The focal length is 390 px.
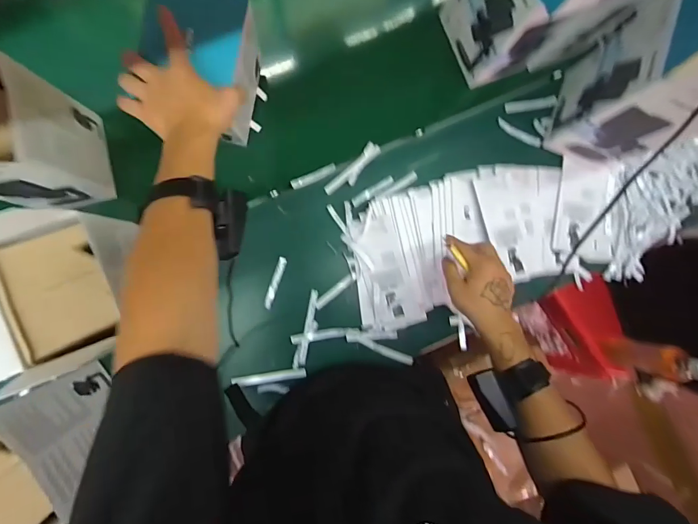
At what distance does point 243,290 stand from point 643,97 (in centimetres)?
63.7

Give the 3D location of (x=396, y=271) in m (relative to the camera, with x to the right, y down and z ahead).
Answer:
(0.077, 0.013, 0.658)

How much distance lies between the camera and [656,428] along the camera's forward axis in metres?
1.353

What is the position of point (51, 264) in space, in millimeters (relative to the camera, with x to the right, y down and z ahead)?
(-358, 2, 451)

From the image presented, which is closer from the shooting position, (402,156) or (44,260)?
(44,260)

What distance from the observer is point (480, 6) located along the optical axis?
580 mm

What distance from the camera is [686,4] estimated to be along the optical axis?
456 millimetres

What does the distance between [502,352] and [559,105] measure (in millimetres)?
473

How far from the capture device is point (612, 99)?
546 mm

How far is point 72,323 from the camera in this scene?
453 millimetres

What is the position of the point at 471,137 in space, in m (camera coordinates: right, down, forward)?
(0.220, -0.227, 0.699)

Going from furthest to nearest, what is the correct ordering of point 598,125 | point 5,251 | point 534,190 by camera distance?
point 534,190 > point 598,125 > point 5,251

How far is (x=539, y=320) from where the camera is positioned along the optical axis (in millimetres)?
1447

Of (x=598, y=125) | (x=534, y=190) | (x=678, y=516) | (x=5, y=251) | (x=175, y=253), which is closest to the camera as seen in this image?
(x=175, y=253)

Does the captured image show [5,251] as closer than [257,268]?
Yes

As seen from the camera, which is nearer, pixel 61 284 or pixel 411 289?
pixel 61 284

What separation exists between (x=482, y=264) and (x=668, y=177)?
45.7 centimetres

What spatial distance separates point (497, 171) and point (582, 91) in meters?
0.177

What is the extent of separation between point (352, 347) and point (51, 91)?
1.912 feet

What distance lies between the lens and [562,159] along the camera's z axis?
707 mm

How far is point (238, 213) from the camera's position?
0.395 metres

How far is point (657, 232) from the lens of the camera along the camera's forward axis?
28.13 inches

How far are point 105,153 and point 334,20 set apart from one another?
1.429 meters
